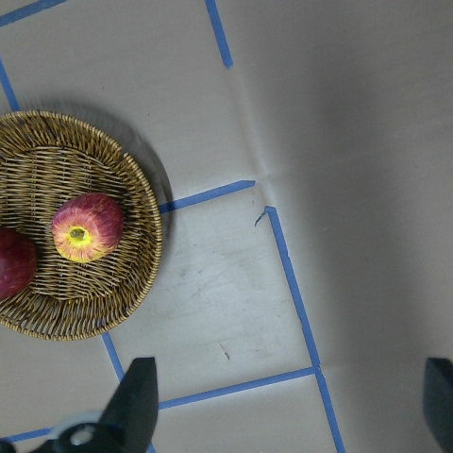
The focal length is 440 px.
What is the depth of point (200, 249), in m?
0.500
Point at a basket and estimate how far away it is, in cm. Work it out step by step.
Location: (23, 162)
Opposite edges: (51, 112), (51, 339)
Size in the image = 339 - 112 = 227 px
Real size: about 25.0 cm
Depth = focal length * real size / size in the image = 440 * 25.0 / 227 = 48.5 cm
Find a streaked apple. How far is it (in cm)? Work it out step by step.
Location: (88, 222)
Opposite edges: (54, 238), (123, 215)
Size in the image = sqrt((123 - 54)^2 + (238 - 215)^2) = 73 px
Real size: about 6.9 cm
Depth = focal length * real size / size in the image = 440 * 6.9 / 73 = 41.6 cm
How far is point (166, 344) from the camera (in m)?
0.533
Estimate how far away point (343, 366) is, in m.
0.524
